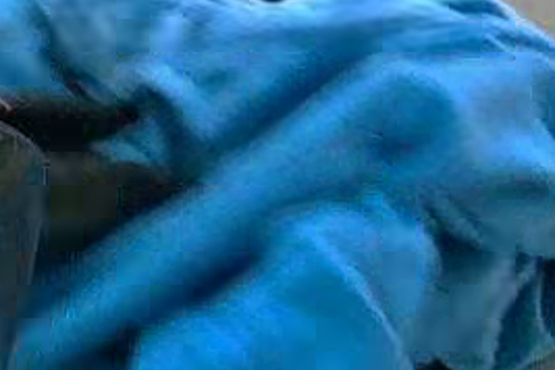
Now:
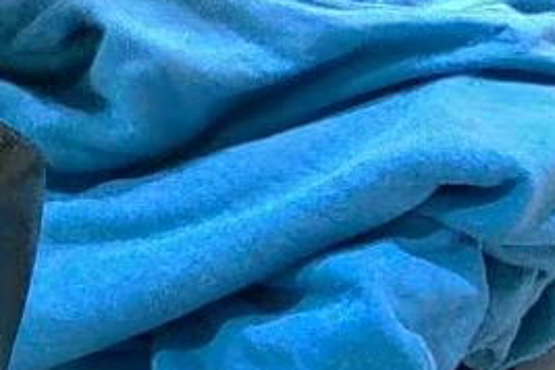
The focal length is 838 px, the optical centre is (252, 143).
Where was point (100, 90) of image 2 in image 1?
moved
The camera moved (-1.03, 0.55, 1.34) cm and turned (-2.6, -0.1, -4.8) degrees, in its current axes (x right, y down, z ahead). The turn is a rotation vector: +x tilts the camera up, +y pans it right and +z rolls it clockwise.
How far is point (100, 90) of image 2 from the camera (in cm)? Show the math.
In image 1: it moved, so can't triangulate
Estimated depth ≈ 21.3 cm
